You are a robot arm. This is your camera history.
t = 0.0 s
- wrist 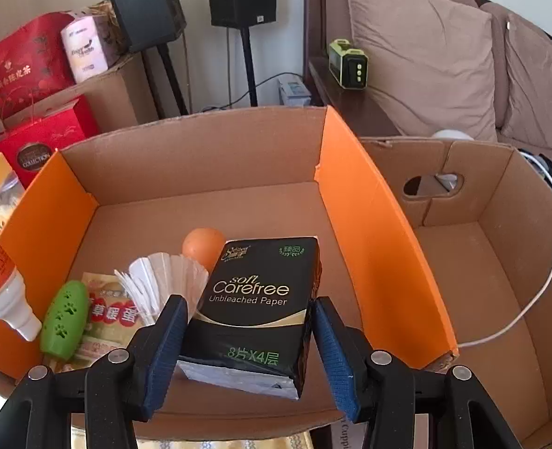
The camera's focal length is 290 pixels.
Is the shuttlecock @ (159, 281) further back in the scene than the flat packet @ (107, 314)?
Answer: No.
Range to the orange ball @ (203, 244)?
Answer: 22.3 cm.
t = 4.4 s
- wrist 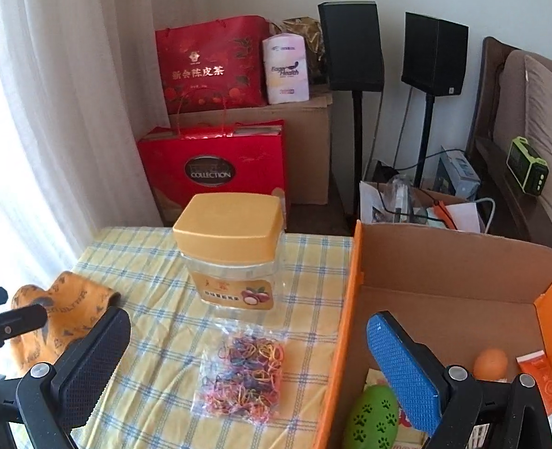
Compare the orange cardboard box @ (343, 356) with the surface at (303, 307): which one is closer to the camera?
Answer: The orange cardboard box @ (343, 356).
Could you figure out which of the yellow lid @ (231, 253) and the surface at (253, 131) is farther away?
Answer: The surface at (253, 131).
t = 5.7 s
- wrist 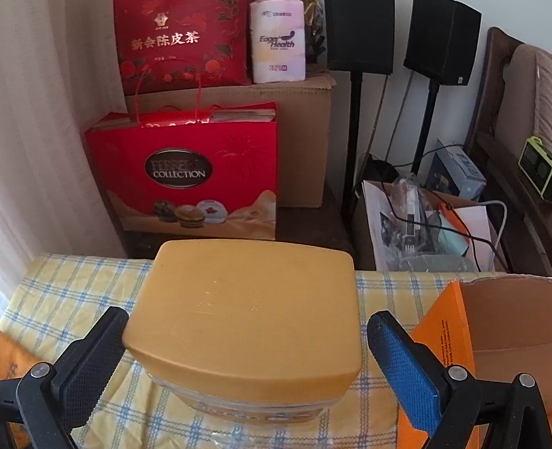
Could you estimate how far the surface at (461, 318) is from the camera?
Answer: 12.5 cm.
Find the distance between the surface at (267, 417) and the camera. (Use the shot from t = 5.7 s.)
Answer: 12.9 cm.
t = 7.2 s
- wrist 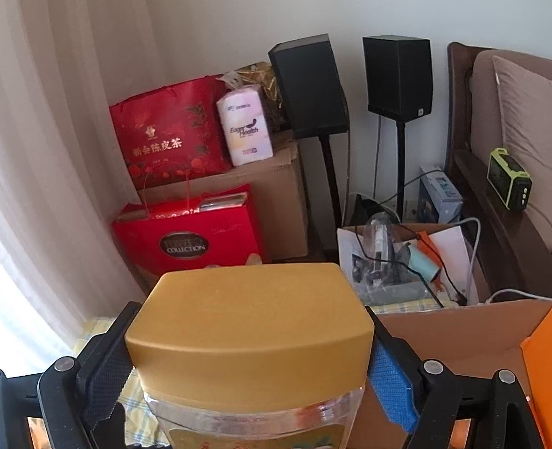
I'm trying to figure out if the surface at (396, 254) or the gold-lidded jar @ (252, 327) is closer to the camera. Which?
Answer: The gold-lidded jar @ (252, 327).
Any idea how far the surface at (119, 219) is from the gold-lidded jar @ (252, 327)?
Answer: 62.3 cm.
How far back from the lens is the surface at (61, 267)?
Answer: 40.8 cm.
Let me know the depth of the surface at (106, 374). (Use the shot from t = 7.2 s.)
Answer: 6.6 cm.
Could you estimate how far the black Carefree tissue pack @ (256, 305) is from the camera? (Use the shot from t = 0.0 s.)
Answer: 11.7 cm.
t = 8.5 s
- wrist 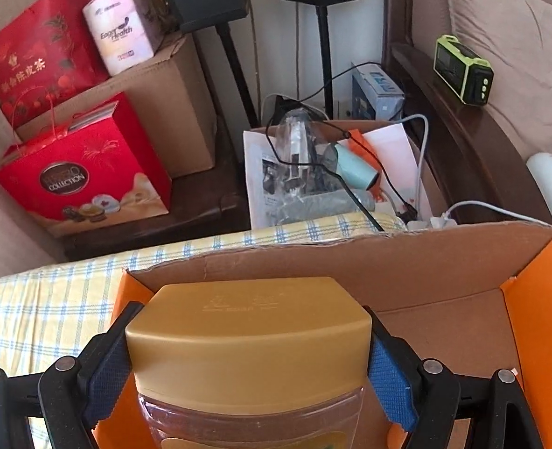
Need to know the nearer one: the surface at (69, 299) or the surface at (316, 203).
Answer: The surface at (69, 299).
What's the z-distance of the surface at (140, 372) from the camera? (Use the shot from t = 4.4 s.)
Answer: 24.7 cm.
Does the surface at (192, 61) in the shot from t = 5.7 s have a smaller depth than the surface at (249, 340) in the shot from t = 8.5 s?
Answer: No.
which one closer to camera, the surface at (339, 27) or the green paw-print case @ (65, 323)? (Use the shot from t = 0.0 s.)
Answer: The green paw-print case @ (65, 323).
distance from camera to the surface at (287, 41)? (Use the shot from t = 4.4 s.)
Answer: 54.2 cm.
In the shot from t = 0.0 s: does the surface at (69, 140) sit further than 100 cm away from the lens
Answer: No.
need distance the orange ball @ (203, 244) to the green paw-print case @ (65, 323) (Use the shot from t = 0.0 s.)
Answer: 13.3 cm.
